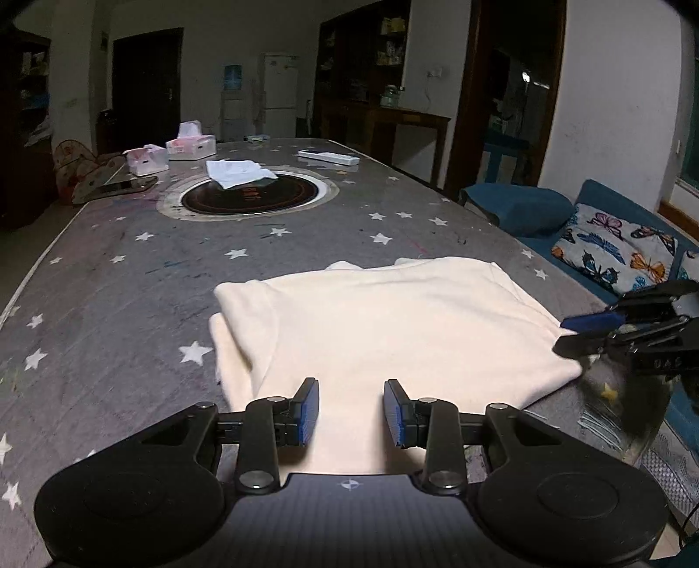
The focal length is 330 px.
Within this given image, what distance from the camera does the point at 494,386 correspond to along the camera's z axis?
0.589 ft

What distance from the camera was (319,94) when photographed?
13.471 ft

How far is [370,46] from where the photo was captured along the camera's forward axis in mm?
2910

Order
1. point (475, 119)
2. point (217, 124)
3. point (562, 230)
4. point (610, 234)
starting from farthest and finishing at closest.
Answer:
point (217, 124), point (475, 119), point (562, 230), point (610, 234)

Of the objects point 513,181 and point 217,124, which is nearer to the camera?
point 513,181

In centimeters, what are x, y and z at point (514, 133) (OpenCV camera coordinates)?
(194.9, -207.0, 312.5)

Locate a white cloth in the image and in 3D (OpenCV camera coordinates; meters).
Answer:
(236, 173), at (-0.232, -0.271, 0.589)

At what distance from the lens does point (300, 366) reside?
0.569 feet

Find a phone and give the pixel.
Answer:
(127, 186)

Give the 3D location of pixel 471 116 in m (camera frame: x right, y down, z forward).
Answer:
(0.940, -1.504, 2.112)

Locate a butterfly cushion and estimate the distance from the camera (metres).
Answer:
[612, 249], 1.081 metres

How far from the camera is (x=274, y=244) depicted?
0.349 m

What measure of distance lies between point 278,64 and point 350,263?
459.3 cm

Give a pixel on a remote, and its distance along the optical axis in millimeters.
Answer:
(328, 157), 714 millimeters

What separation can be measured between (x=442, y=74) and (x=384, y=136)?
3.264 feet

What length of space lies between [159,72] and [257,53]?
144.0cm

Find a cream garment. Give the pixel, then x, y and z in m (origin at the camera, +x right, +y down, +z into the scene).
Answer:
(385, 323), at (0.021, 0.011, 0.208)

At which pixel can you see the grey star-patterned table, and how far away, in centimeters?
(131, 280), 27.3 centimeters

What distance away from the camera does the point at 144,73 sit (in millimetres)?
2908

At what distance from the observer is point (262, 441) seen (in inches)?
2.98

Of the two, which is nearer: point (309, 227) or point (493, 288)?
point (493, 288)

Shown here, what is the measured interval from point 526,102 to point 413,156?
186.5 centimetres

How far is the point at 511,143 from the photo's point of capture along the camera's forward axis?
281.2cm
